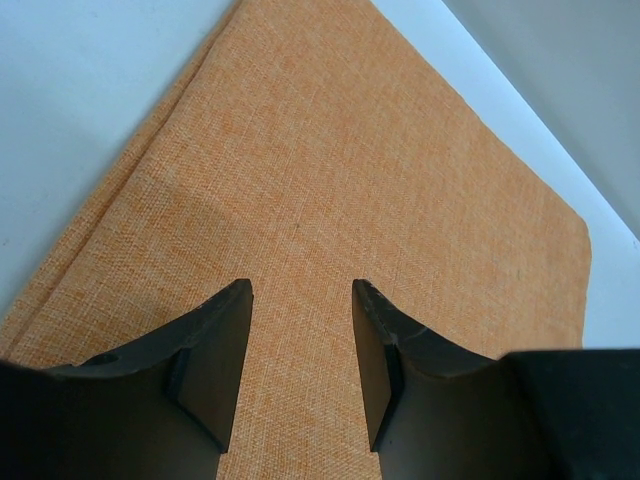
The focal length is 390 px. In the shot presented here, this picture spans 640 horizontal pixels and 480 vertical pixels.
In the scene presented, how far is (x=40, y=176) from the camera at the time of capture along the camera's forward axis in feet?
0.555

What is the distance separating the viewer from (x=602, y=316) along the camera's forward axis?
0.479 metres

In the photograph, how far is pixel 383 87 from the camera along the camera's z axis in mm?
321

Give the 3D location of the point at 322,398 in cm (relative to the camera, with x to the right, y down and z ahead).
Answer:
(0.0, 8.4, 21.4)

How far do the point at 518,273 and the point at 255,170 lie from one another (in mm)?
281

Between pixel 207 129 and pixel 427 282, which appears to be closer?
pixel 207 129

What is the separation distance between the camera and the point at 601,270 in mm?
517

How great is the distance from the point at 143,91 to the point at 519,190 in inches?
14.64

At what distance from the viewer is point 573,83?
1.718 ft

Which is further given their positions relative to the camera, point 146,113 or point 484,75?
point 484,75

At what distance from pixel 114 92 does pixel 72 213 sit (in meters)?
0.068

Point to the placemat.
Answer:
(331, 171)

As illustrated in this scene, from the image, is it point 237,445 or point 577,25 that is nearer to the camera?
point 237,445

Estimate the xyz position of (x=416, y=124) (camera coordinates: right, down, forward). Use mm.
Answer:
(81, -105, 337)

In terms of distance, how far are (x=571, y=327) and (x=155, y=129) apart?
42.7 cm

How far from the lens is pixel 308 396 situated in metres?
0.209

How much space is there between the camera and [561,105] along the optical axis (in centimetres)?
55.4

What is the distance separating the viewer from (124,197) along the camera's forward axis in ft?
0.559
